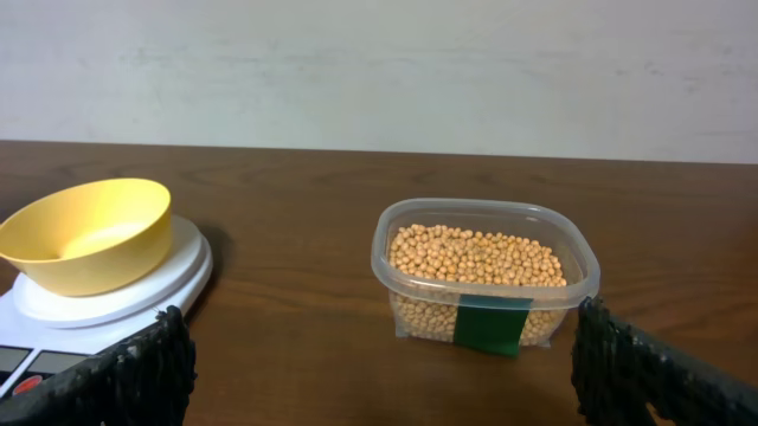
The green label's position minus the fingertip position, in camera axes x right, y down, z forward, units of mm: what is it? [80, 46, 175]
